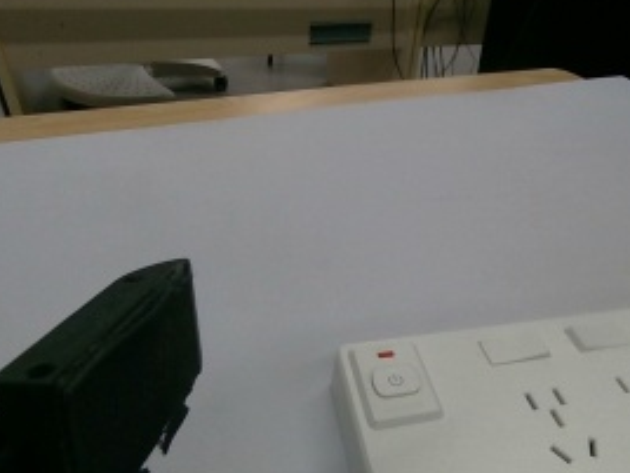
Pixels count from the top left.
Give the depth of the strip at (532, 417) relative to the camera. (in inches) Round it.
7 inches
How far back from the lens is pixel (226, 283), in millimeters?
280 millimeters
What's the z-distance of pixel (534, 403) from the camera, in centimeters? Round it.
19 centimeters
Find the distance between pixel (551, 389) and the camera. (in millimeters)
196 millimeters
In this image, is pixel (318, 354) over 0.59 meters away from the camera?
No
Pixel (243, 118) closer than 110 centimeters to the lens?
Yes
